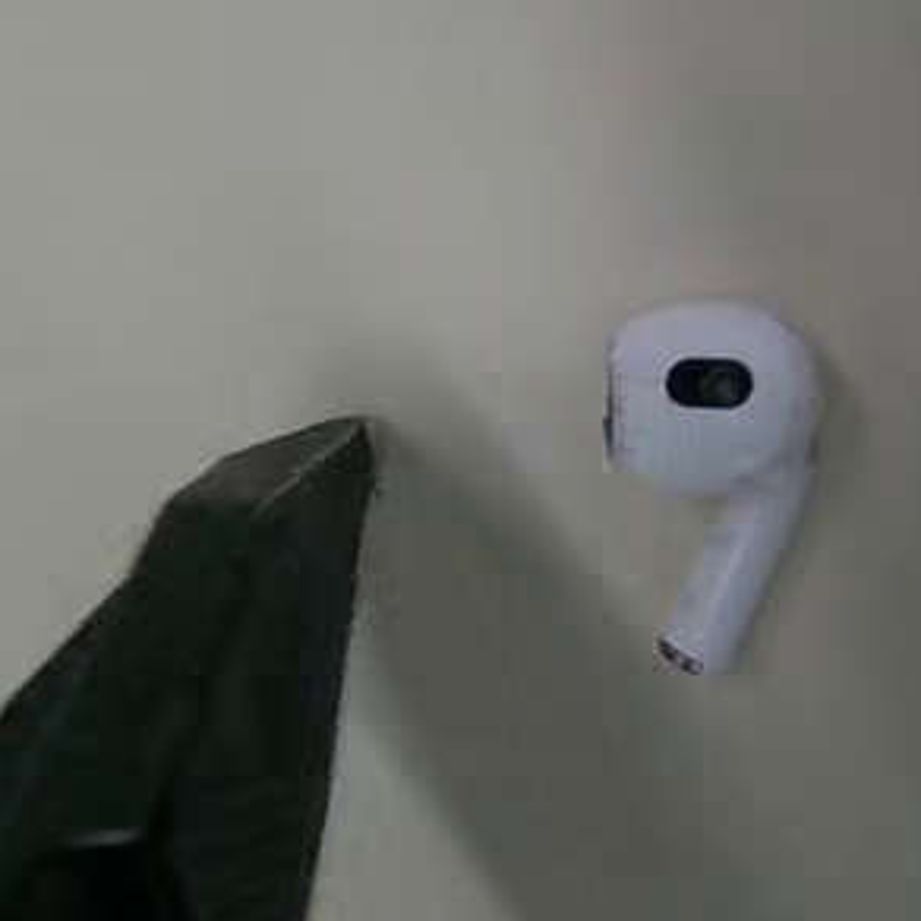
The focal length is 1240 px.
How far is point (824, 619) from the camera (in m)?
0.106
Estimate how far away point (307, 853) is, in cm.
8.0
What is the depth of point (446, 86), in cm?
9.9
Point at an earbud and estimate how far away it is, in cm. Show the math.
Location: (711, 376)
Edges: (701, 673), (719, 302)
Size in the image = √((719 − 701)² + (673 − 302)²) = 371 px
Actual size ≈ 3.1 cm
Depth = focal length × actual size / size in the image = 1240 × 3.1 / 371 = 10.4 cm
